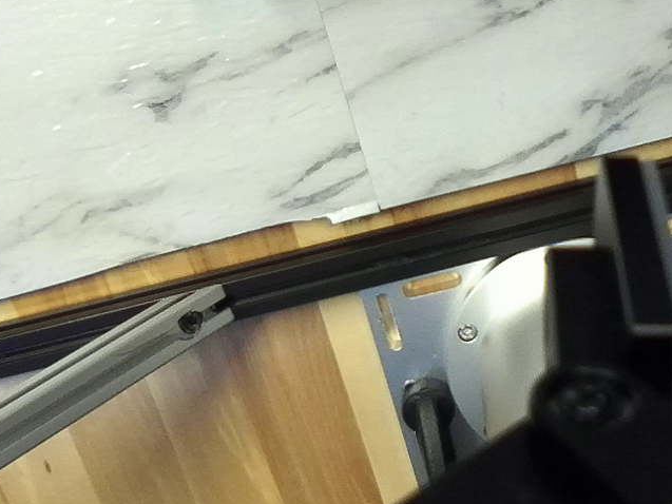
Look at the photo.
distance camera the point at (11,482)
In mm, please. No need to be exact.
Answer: roughly 591 mm
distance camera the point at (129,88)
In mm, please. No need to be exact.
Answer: roughly 494 mm
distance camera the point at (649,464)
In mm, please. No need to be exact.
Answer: roughly 96 mm
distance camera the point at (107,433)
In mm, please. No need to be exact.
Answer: roughly 576 mm
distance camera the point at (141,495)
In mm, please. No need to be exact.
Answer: roughly 589 mm
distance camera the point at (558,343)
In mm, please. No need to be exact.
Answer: roughly 118 mm
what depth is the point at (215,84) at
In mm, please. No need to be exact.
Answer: roughly 491 mm
